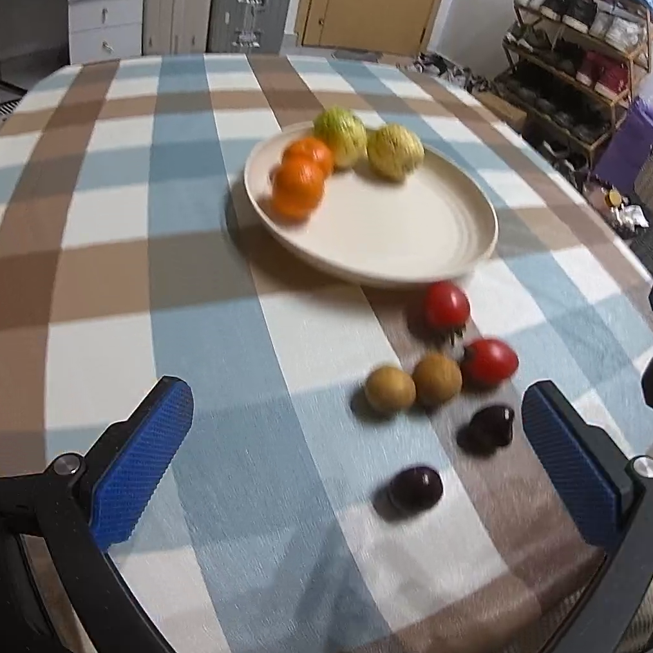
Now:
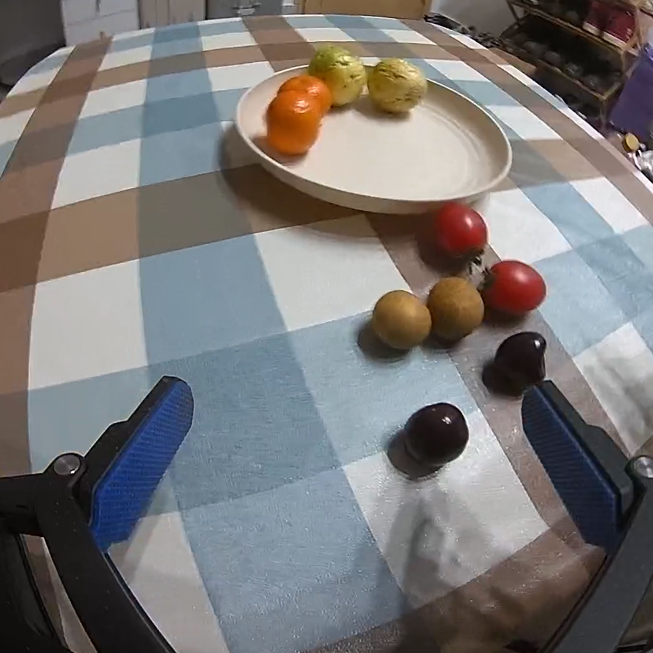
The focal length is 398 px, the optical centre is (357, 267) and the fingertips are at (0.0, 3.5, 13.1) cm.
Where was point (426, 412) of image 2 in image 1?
[408, 472]
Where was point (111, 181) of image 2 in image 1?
[121, 227]
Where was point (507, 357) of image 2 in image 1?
[480, 425]
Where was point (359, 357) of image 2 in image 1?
[352, 419]
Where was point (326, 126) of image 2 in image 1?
[328, 190]
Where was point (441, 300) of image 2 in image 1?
[425, 374]
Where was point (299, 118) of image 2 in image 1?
[303, 186]
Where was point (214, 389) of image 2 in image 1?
[224, 441]
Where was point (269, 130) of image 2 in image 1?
[275, 193]
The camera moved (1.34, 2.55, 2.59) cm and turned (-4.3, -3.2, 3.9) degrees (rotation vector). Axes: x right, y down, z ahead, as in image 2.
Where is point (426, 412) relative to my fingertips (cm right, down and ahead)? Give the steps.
Same point in image 1: (408, 472)
Lens distortion: too large to triangulate
Depth by eye ≈ 15.8 cm
Right of the camera ≈ 2.9 cm
Down from the camera ≈ 6.1 cm
From the fingertips = (right, down, depth) − fingertips = (2.9, 6.1, 15.8) − (0.0, 3.5, 13.1) = (2.9, 2.6, 2.7) cm
Between the fingers? no
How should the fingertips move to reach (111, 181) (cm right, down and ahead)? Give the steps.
Same point in image 1: (121, 227)
Lens distortion: too large to triangulate
Depth by eye ≈ 26.0 cm
Right of the camera ≈ -19.1 cm
Down from the camera ≈ -6.7 cm
From the fingertips = (right, down, depth) − fingertips = (-19.1, -6.7, 26.0) − (0.0, 3.5, 13.1) = (-19.1, -10.2, 12.9) cm
Between the fingers? no
